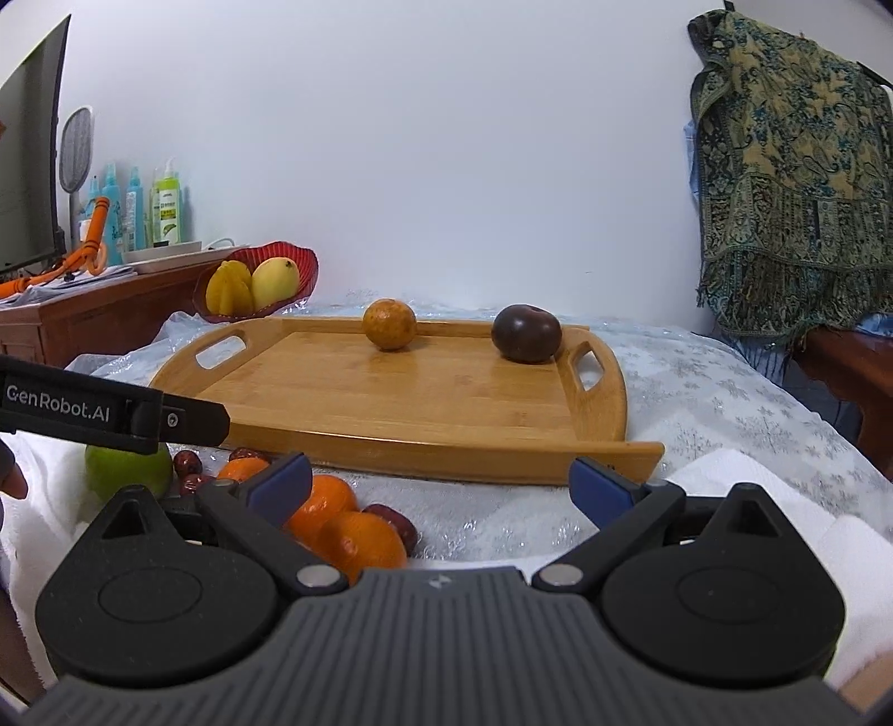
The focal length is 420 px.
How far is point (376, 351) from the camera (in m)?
0.407
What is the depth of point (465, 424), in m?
0.270
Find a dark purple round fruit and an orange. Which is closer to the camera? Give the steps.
Dark purple round fruit: at (525, 334), depth ≈ 35.9 cm
Orange: at (355, 540), depth ≈ 14.6 cm
Comparison: 14.6 < 35.9
Answer: orange
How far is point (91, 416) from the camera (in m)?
0.088
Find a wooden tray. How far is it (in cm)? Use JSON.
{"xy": [441, 406], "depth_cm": 29.5}
